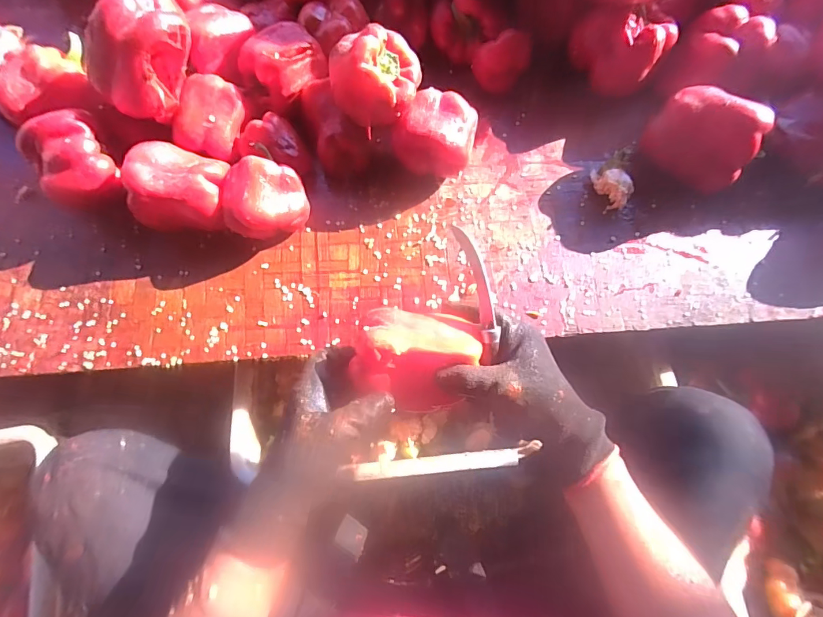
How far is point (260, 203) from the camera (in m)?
0.423
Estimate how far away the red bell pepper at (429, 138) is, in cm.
47.0
